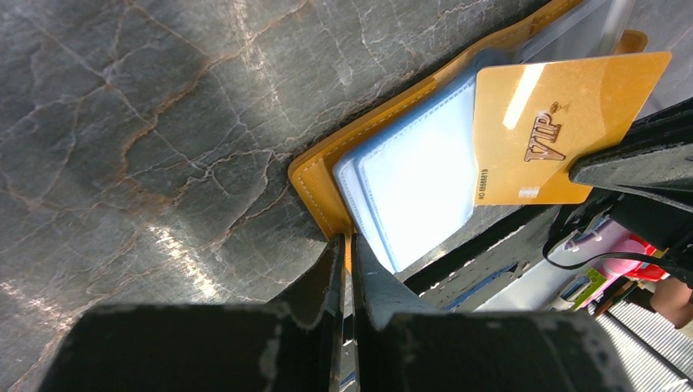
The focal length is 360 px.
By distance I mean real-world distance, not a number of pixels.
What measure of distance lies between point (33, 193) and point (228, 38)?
0.182 ft

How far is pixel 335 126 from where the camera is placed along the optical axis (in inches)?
4.47

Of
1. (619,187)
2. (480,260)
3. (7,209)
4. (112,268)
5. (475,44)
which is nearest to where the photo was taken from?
(7,209)

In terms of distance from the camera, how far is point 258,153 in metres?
0.104

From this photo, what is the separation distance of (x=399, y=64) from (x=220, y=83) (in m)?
0.056

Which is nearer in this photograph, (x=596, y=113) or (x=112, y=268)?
(x=112, y=268)

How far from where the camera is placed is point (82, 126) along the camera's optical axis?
0.075m

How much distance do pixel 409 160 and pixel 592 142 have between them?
7.2 centimetres

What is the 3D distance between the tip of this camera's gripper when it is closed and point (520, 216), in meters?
0.183

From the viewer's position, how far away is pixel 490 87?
12.0 cm

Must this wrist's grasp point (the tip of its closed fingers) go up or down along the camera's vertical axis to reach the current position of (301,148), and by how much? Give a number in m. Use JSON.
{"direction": "up", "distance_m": 0.034}

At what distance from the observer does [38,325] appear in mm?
100

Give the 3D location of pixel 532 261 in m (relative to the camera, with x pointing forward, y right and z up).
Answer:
(0.360, 0.184, -0.065)

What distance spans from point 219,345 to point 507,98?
12.3 centimetres

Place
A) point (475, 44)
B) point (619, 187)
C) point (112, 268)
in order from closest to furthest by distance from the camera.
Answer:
point (112, 268) → point (475, 44) → point (619, 187)

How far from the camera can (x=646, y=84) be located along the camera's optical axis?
11.1cm

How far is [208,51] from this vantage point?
0.261ft

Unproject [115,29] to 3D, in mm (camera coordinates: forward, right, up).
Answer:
(68, -46, 33)

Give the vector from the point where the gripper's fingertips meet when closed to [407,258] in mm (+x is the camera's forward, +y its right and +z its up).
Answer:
(25, 29, -12)

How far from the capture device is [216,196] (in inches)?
4.15

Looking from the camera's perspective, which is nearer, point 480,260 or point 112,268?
point 112,268

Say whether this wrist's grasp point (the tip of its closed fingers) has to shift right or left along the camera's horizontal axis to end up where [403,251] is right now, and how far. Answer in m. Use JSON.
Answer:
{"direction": "right", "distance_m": 0.026}

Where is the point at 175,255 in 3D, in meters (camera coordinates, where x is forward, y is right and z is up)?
(0.111, -0.056, -0.018)

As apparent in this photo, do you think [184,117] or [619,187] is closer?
[184,117]

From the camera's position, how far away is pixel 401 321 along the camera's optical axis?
3.3cm

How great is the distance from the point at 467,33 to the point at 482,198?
0.080 metres

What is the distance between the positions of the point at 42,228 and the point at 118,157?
0.083ft
